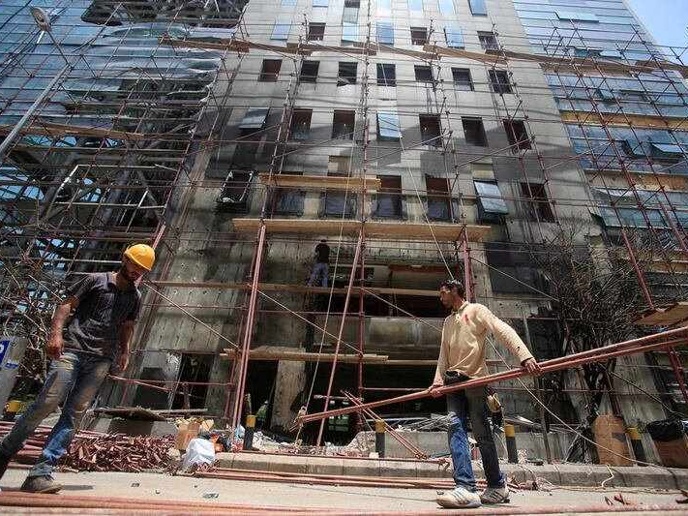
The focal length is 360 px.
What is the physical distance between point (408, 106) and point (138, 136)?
10.3 m

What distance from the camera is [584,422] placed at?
27.9 ft

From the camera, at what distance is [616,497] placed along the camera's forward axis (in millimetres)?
3100

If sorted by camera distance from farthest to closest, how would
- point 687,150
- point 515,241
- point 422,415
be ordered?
1. point 687,150
2. point 515,241
3. point 422,415

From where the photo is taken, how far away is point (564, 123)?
14.9m

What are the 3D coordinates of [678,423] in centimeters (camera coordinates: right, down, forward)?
(626, 309, 656)

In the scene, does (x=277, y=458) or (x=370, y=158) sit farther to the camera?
(x=370, y=158)

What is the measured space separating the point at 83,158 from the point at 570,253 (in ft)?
57.4

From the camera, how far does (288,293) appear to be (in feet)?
36.6

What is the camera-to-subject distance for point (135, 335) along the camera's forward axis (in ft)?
33.4

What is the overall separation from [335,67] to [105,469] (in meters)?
16.7

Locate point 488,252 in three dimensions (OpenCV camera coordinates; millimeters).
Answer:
(4756, -190, 11817)

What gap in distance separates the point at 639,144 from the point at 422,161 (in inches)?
374

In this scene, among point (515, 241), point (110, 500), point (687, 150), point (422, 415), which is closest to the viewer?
point (110, 500)

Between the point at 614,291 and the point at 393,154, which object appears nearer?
the point at 614,291

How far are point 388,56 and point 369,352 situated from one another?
553 inches

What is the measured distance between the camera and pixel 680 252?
11563 millimetres

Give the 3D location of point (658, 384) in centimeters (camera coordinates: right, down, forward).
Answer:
(879, 354, 982)

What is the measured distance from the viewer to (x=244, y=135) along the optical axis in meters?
14.4

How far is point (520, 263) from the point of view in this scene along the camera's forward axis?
11.6 m

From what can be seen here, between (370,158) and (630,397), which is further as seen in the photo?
(370,158)

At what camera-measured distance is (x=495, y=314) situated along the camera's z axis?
34.3 feet

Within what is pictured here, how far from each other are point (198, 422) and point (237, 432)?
4.01 ft
